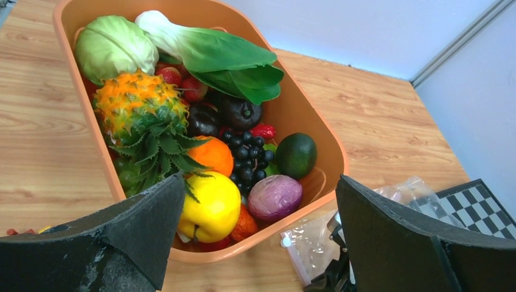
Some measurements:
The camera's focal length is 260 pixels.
[INFO] the food near <274, 198> observed depth: 32.1 centimeters
[INFO] sideways alignment to the food near <274, 198>: Right 1.6 centimeters
[INFO] the green avocado near <296, 151> forward distance from tips along the approach axis: 13.6 centimeters
[INFO] the green avocado near <296, 151> lateral offset from jaws: Right 4.6 centimeters
